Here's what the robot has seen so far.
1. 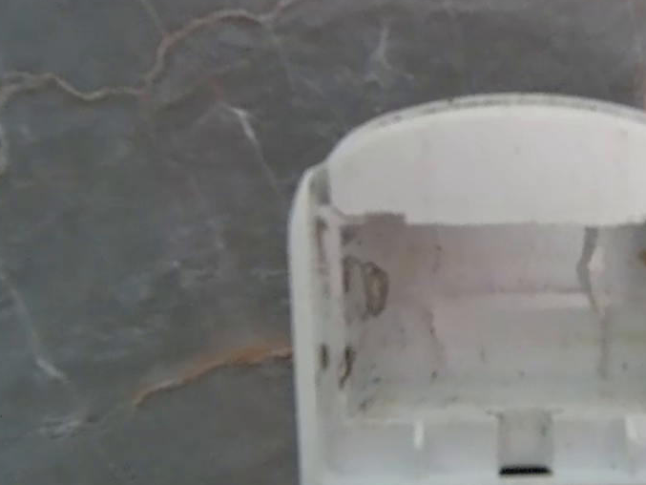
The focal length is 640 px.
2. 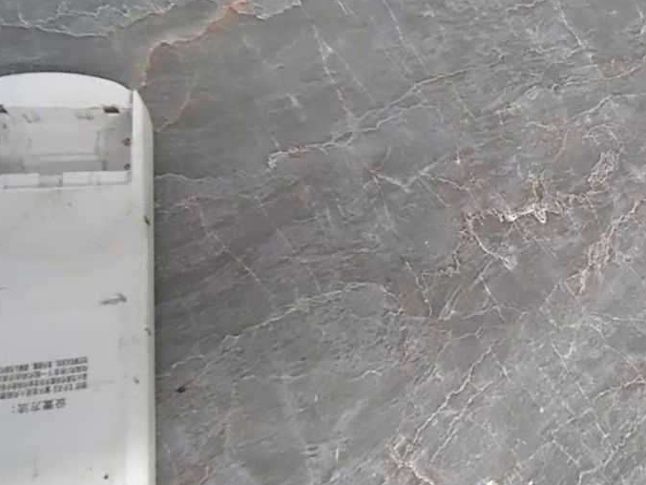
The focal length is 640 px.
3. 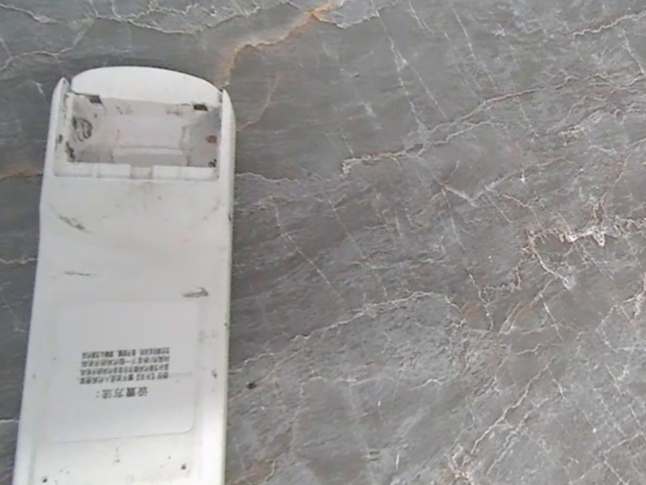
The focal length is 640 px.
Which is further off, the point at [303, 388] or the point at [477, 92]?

The point at [477, 92] lies farther out.

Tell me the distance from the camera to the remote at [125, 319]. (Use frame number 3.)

Around 23.0 cm.

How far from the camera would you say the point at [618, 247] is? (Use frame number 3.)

Somewhere near 25.5 cm.

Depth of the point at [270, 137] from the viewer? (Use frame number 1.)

Its depth is about 9.6 cm.

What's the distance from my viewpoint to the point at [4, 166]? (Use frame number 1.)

Looks like 10.5 cm.

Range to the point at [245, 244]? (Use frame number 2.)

25.7 cm, roughly.

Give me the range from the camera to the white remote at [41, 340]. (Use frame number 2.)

I'd say 23.1 cm.

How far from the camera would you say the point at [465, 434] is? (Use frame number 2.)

About 23.4 cm from the camera.

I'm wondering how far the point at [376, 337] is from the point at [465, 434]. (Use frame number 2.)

About 4.8 cm.

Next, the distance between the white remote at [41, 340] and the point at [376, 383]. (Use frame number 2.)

~10.4 cm

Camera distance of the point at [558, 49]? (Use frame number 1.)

It's about 8.4 cm away.

